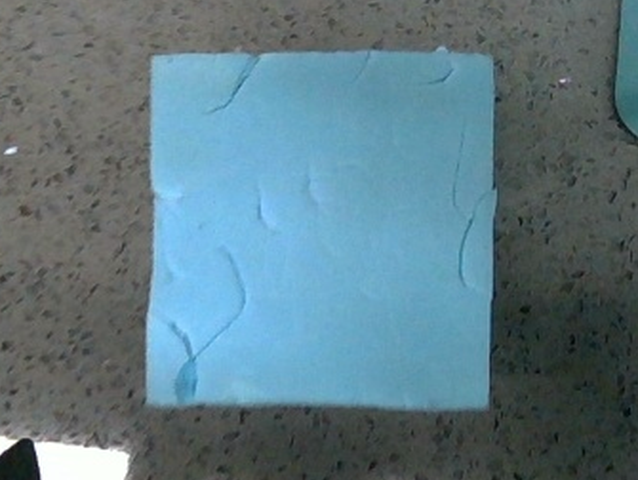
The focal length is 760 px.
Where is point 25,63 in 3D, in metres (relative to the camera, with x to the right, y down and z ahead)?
(-0.072, -0.043, 0.184)

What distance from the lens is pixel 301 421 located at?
0.573ft

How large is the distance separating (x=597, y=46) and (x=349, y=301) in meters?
0.106

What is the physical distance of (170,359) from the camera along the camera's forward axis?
11.9cm

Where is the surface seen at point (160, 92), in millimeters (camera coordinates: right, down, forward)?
(-26, -24, 126)

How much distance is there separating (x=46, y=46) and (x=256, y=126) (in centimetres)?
8.7

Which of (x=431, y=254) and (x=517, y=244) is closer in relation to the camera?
(x=431, y=254)

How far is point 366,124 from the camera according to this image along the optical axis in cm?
12.6

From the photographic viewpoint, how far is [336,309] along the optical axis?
12.1 cm

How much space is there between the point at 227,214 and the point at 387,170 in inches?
1.05

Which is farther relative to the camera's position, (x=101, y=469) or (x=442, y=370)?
(x=101, y=469)

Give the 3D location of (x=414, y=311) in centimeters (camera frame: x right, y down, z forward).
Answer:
(1.5, 1.1, 12.1)

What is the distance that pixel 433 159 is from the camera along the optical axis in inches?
4.91

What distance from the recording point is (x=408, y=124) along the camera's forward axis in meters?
0.126

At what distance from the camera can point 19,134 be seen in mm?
182

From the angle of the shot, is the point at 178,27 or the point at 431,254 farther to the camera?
the point at 178,27

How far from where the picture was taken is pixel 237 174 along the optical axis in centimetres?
12.4

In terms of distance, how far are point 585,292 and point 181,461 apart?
0.336 ft

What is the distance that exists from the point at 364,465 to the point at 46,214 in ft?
0.315

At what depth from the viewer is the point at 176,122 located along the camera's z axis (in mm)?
125

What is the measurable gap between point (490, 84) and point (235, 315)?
56 millimetres
